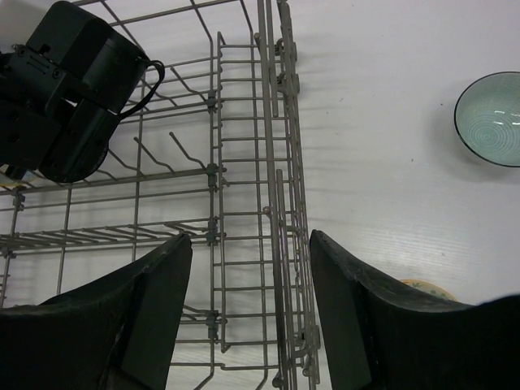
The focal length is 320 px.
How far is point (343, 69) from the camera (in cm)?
45.3
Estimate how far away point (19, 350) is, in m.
0.049
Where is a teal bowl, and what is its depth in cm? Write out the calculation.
Position in the image: (491, 118)
Endpoints: (487, 75), (487, 161)
Span in pixels = 161 - 75 = 86 px
Actual span ≈ 9.6 cm
Distance = focal length * actual span / span in pixels = 320 * 9.6 / 86 = 35.7 cm
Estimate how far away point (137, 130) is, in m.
0.473
